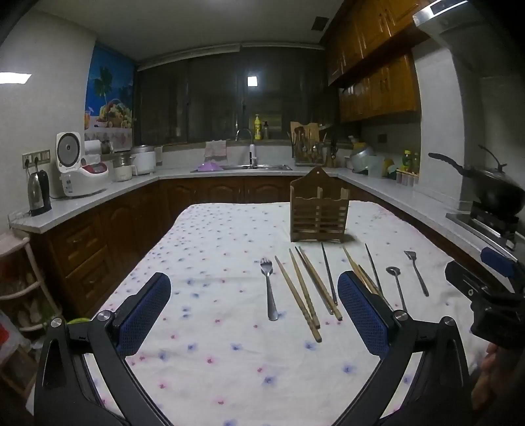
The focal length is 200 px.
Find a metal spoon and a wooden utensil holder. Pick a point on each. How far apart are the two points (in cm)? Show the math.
Metal spoon: pixel (393, 270), depth ≈ 34.2 cm
Wooden utensil holder: pixel (319, 213), depth ≈ 47.4 cm
Difference in the image plane ≈ 18.3 cm
Depth difference = 47.4 − 34.2 = 13.2 cm
Straight-line distance = √(difference in the image plane² + depth difference²) = √(18.3² + 13.2²) = 22.6 cm
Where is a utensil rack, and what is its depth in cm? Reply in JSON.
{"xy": [308, 147], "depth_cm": 173.2}
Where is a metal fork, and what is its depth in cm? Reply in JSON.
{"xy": [269, 288], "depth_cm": 33.6}
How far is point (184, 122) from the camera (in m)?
2.04
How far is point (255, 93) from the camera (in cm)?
191.9
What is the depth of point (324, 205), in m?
0.47
